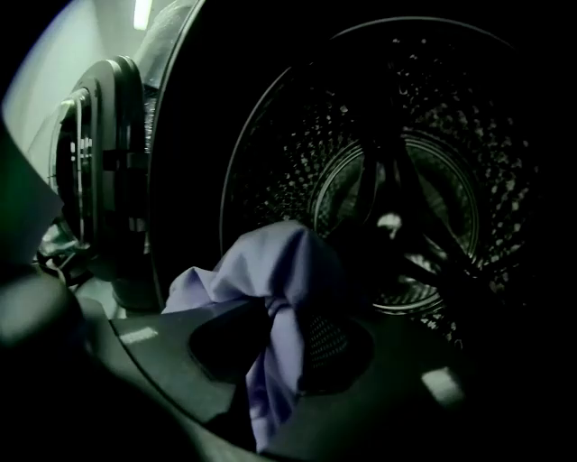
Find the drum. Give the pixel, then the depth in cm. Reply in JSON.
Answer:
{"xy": [407, 208], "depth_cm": 28.2}

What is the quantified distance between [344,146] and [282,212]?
0.895 ft

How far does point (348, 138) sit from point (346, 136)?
12 millimetres

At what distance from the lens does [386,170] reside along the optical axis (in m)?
0.30

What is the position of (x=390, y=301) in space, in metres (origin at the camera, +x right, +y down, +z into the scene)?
(0.308, 0.216, 0.319)

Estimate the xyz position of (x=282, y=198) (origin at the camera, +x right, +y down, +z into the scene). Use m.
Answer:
(-0.012, -0.083, 0.373)

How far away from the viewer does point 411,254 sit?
0.28 metres

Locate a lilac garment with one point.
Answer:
(279,256)

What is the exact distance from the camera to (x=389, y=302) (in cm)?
32.2

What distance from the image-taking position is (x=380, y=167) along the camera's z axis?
1.026 ft

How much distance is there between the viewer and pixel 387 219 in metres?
0.34

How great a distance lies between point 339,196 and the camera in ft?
1.38

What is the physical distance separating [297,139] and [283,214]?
8.12 inches

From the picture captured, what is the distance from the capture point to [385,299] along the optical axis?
331 millimetres

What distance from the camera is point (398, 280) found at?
31.0 cm
